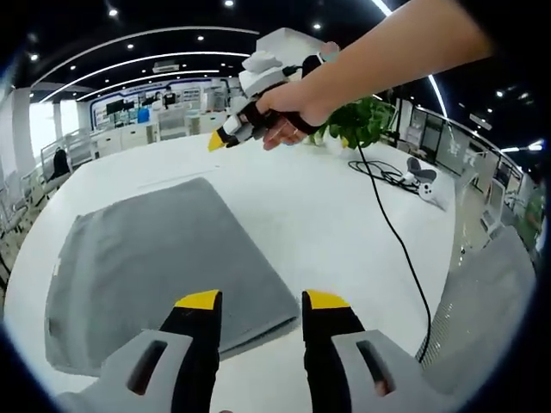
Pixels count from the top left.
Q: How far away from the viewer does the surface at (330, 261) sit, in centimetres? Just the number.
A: 24.4
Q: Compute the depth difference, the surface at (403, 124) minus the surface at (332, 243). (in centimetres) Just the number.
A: 434.7
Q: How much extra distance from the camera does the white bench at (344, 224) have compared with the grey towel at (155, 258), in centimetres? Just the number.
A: 10.4
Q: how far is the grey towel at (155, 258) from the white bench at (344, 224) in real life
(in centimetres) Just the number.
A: 32.4
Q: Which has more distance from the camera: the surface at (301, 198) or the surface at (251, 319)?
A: surface at (301, 198)
